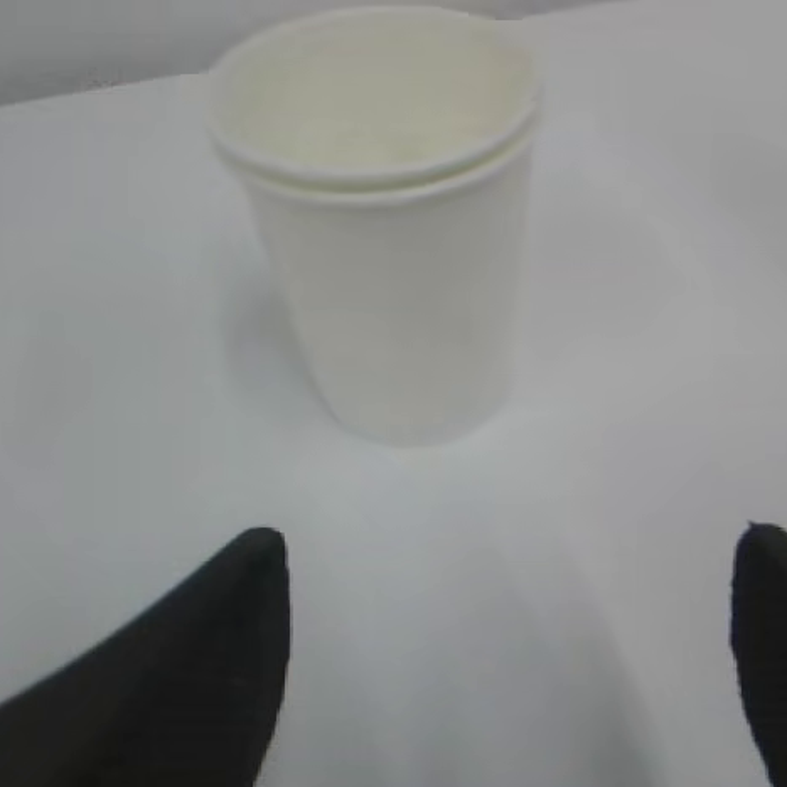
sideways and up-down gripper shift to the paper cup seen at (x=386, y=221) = Left 0.9 in, then up 1.9 in.
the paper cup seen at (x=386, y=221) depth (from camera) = 5.9 in.
